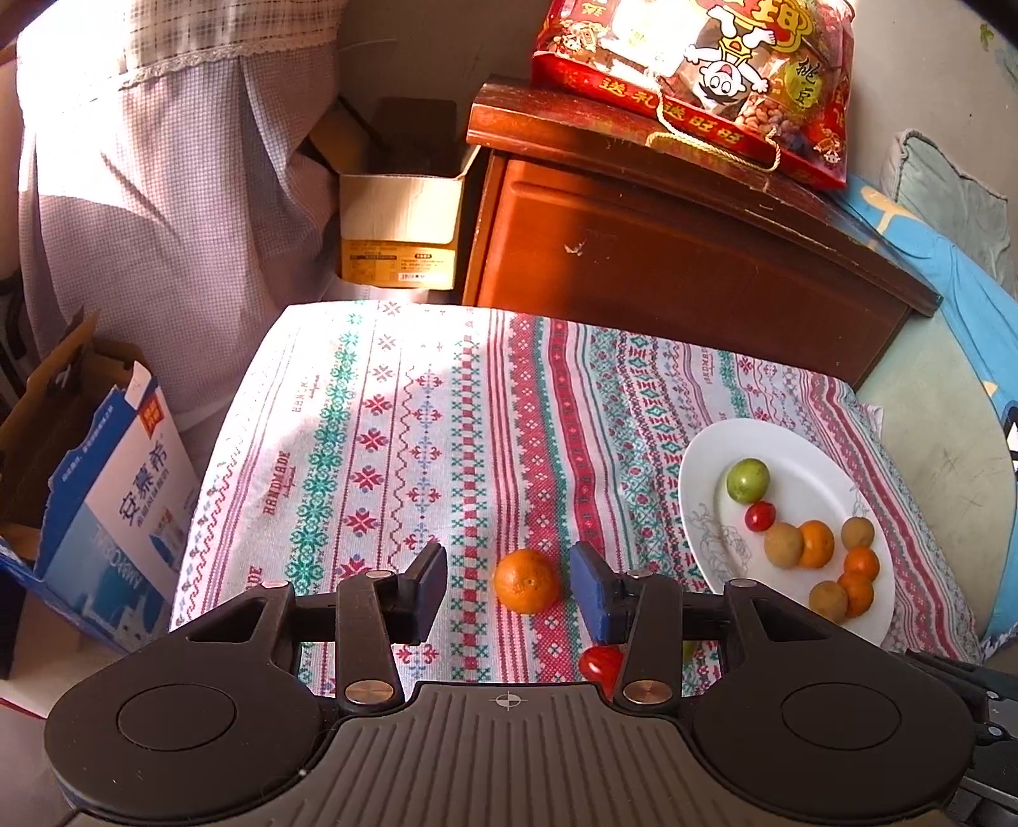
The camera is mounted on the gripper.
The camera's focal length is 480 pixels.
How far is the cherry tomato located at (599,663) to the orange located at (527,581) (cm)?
5.2 cm.
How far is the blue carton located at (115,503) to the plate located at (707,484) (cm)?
49.6 cm.
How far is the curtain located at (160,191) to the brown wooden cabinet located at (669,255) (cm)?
44.6 cm.
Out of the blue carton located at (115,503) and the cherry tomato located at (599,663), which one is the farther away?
The blue carton.
